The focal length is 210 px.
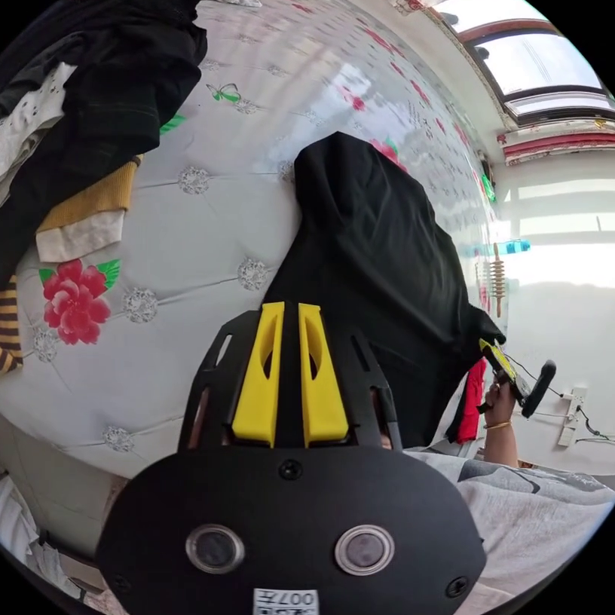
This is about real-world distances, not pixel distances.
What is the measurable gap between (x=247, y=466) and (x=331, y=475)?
0.022 metres

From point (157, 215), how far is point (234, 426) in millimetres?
182

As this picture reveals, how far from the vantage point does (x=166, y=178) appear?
14.6 centimetres

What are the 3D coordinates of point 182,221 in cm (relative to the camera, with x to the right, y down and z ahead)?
(-11.0, -7.6, 15.9)

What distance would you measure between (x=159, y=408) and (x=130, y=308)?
9.3 cm

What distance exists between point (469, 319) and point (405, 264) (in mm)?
298

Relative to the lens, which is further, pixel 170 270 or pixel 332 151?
pixel 332 151

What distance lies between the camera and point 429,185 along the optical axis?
1.385ft

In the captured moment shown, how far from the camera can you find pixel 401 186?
1.071 ft

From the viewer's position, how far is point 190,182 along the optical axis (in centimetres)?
15.9

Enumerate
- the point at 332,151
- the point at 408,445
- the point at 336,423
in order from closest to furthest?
1. the point at 336,423
2. the point at 332,151
3. the point at 408,445

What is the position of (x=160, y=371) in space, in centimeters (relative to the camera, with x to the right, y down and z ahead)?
(-12.7, 5.7, 15.2)

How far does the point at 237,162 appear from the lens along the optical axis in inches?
7.17

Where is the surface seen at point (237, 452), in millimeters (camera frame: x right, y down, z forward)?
(-19, 40, 48)

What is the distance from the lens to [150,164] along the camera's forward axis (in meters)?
0.135

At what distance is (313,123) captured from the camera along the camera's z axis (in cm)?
23.5

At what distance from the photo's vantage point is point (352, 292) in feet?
0.880

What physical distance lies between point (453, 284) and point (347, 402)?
52.3cm

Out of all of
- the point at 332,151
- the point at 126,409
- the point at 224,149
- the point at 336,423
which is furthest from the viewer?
the point at 332,151

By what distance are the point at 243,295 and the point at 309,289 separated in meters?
0.074

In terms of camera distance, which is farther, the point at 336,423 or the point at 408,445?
the point at 408,445

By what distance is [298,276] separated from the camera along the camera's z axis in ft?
0.734
